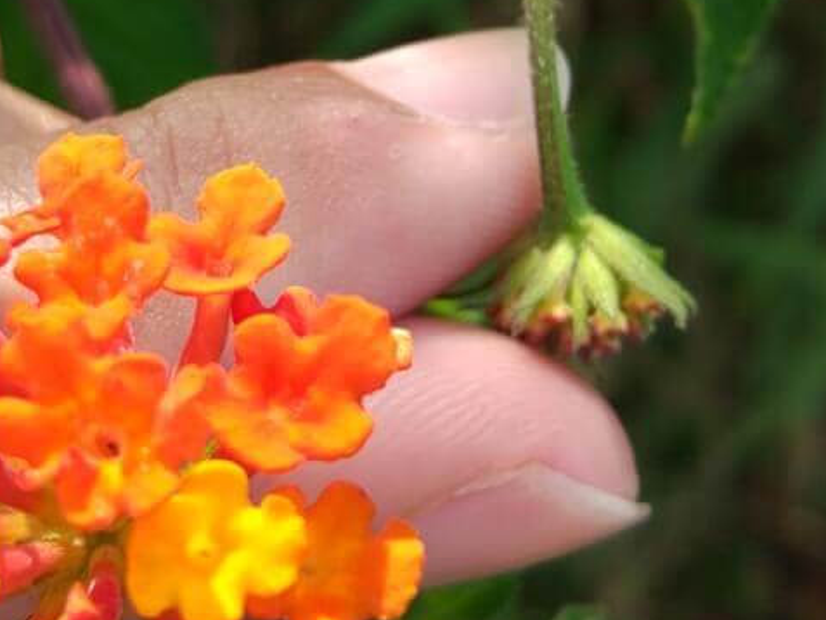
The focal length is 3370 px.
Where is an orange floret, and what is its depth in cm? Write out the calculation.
Position in the image: (96, 428)
Opposite edges: (7, 364), (177, 471)
Size in the image = sqrt((177 - 7)^2 + (471 - 364)^2) = 201 px
Physical size: about 1.0 cm
Depth = focal length * physical size / size in the image = 3370 * 1.0 / 201 = 16.8 cm
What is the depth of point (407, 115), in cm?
20.6
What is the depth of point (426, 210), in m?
0.20
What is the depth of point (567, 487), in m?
0.20
